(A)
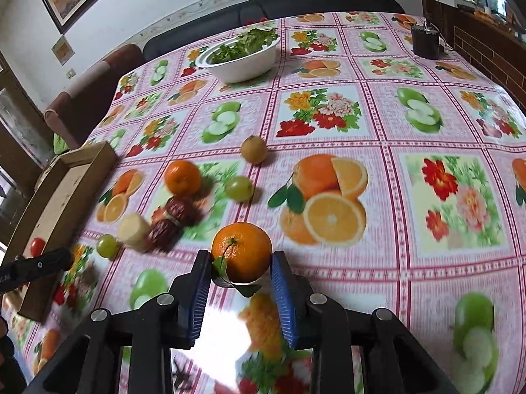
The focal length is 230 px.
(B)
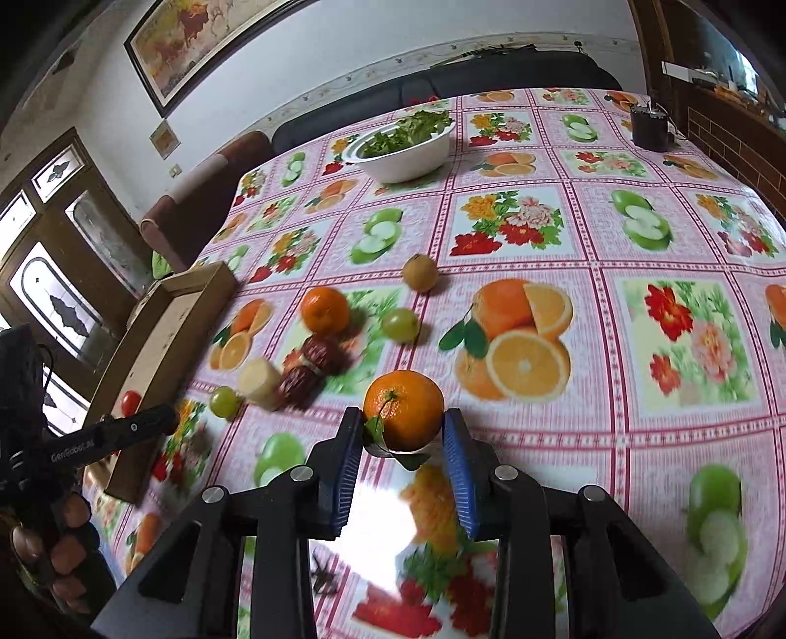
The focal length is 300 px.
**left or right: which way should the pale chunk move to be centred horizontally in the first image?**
right

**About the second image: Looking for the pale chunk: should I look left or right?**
left

